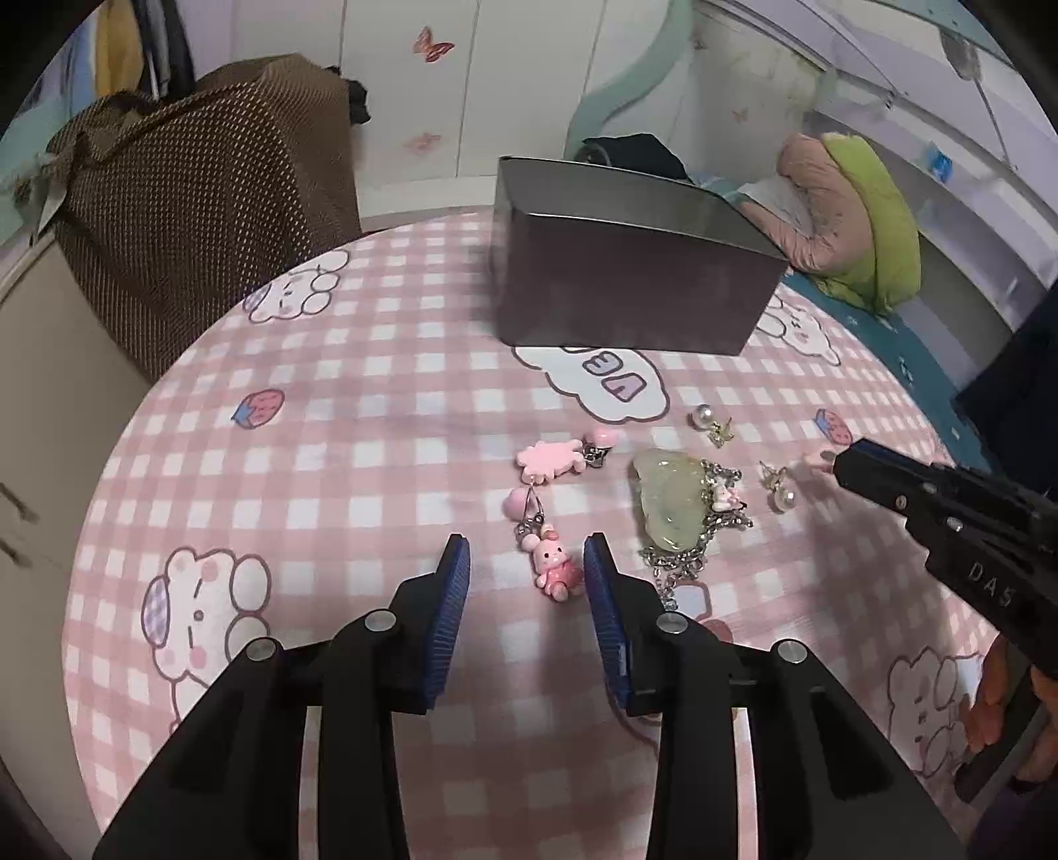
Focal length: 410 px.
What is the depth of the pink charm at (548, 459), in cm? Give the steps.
True size ≈ 2.4 cm
Opposite edges: (522, 467), (581, 451)
Size in pixels = sqrt((581 - 522)^2 + (467 - 451)^2) = 61 px
Distance = focal length * true size / size in pixels = 410 * 2.4 / 61 = 16.1 cm
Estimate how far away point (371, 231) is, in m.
0.967
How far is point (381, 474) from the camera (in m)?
0.144
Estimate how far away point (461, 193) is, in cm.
108.5
